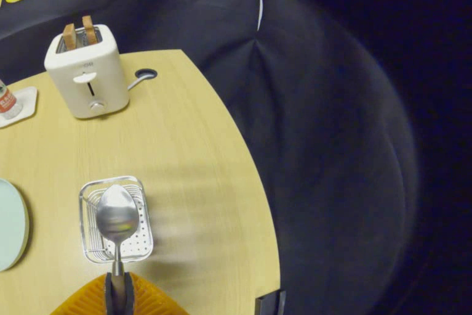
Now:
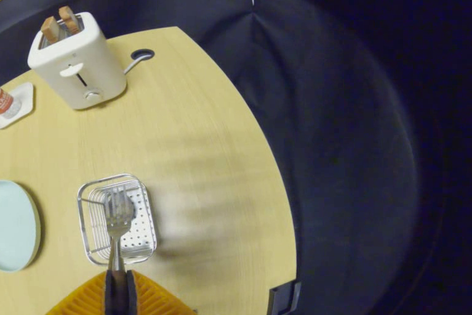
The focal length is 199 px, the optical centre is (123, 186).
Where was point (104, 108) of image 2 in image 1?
[105, 120]
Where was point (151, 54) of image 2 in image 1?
[153, 74]
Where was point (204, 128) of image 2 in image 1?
[198, 147]
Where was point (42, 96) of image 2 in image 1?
[44, 101]
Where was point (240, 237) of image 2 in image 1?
[227, 249]
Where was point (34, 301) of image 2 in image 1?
[12, 305]
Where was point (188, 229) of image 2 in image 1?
[179, 242]
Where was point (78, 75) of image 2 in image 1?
[89, 84]
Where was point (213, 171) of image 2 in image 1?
[204, 187]
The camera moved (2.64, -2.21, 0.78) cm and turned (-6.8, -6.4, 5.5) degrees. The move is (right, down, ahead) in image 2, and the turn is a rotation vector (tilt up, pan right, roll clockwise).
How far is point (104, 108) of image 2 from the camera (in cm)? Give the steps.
Match in image 1: (105, 120)
Lens distortion: too large to triangulate
Depth: about 35.4 cm
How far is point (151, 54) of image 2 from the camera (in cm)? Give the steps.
Match in image 1: (153, 74)
Lens distortion: too large to triangulate
Depth: about 35.9 cm
